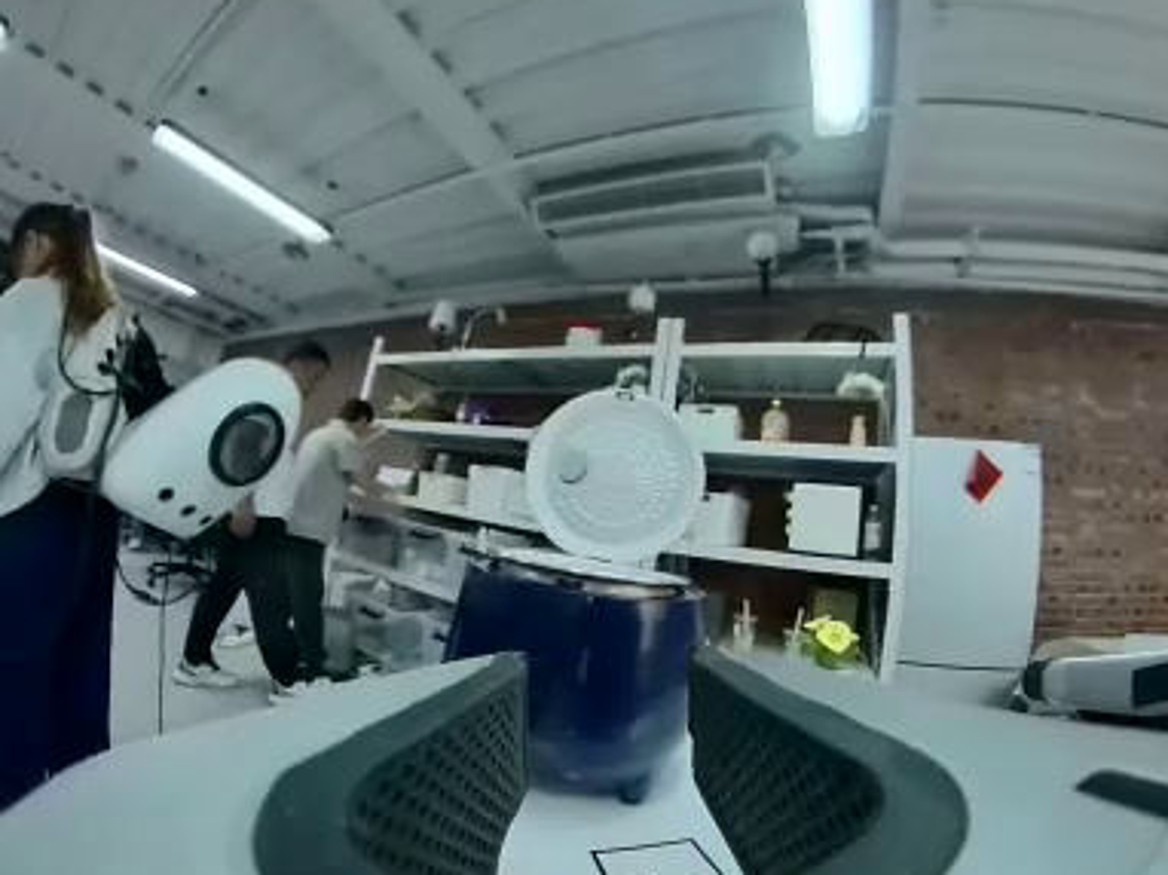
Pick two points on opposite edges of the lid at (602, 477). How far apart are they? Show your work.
Real span ≈ 25.9 cm
Endpoints: (527, 477), (701, 477)
Apparent span = 701 − 527 = 174 px
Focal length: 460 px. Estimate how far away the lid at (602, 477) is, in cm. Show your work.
Depth = focal length × real span / apparent span = 460 × 25.9 / 174 = 68.5 cm
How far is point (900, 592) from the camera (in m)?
1.396
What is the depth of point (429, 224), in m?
2.970
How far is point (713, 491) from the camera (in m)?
2.362
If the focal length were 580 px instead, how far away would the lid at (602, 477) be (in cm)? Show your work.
Depth = focal length × real span / apparent span = 580 × 25.9 / 174 = 86.3 cm
